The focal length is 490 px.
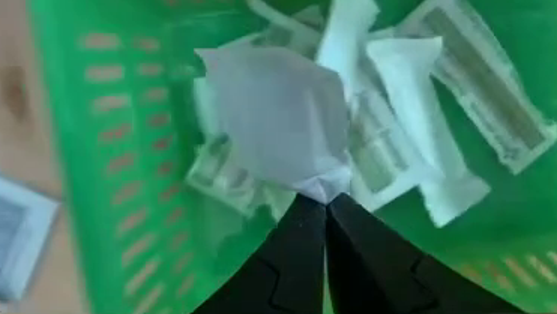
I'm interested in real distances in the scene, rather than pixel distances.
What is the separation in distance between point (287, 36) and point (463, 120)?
0.062 m

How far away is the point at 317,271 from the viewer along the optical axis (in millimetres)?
72

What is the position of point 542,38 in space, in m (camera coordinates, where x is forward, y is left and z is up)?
(0.150, -0.083, 0.037)

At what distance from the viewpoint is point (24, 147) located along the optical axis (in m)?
0.154

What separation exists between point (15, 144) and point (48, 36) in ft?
0.245

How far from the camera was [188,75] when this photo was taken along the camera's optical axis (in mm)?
146

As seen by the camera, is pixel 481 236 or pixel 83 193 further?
pixel 481 236

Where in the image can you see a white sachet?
[270, 113]

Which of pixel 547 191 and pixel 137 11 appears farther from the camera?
pixel 547 191

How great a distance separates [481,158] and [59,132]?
124 millimetres

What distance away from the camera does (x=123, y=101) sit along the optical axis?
0.119 meters

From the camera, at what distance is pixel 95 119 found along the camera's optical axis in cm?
10.5

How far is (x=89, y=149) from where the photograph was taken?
103mm

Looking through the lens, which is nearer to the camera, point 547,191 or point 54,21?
point 54,21

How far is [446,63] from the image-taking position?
0.145 metres

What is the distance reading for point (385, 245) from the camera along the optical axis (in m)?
0.082

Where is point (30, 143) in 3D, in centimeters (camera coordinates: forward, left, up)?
(15.4, 7.8, 0.4)

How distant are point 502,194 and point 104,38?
0.424ft
